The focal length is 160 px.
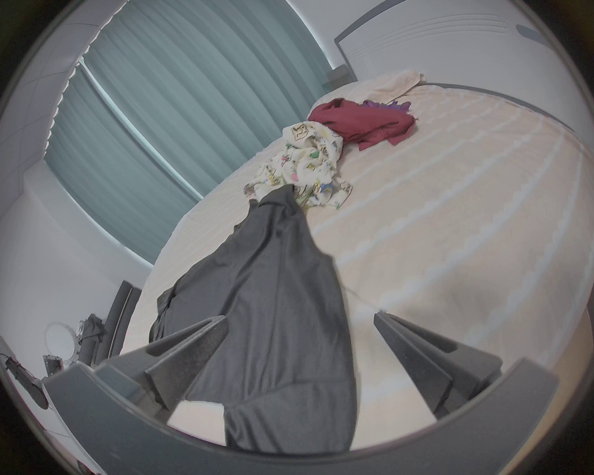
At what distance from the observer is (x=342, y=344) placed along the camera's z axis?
0.138m

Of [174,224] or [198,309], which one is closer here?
[198,309]

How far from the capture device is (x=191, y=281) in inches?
15.75

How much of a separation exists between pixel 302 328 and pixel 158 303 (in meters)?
0.574

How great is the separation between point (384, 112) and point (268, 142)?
1.327 m

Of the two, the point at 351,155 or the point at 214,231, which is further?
the point at 214,231

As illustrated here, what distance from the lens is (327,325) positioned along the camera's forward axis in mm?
159

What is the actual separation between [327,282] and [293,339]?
0.259ft

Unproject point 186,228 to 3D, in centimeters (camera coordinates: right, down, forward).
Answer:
(-72.4, -6.0, 93.1)

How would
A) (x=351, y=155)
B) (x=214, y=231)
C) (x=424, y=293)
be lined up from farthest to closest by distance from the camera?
1. (x=214, y=231)
2. (x=351, y=155)
3. (x=424, y=293)

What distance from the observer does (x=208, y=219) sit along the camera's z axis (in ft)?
2.345

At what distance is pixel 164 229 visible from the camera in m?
1.691

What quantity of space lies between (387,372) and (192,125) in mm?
1805

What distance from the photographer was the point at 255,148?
4.506ft

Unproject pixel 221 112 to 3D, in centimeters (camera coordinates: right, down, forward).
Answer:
(-64.8, -108.8, 108.7)

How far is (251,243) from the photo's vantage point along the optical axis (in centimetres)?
32.4

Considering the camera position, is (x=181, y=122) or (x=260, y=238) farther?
(x=181, y=122)

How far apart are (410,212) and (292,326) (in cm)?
21.5

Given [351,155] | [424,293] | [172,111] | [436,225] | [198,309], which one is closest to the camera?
[424,293]

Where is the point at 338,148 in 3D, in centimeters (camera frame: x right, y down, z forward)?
(10.7, -22.2, 36.3)

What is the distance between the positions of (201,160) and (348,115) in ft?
5.019

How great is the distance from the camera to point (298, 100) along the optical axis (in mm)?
1157

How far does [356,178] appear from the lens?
30.0cm
